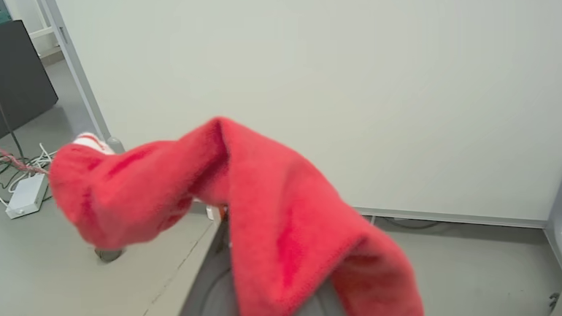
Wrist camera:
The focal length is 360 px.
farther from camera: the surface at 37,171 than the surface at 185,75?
Yep.
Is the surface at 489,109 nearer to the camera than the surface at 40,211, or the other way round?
The surface at 489,109.
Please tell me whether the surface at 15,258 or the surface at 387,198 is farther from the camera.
The surface at 15,258.
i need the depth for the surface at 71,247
About 90.6 cm.
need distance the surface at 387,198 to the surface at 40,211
About 104.0 cm.
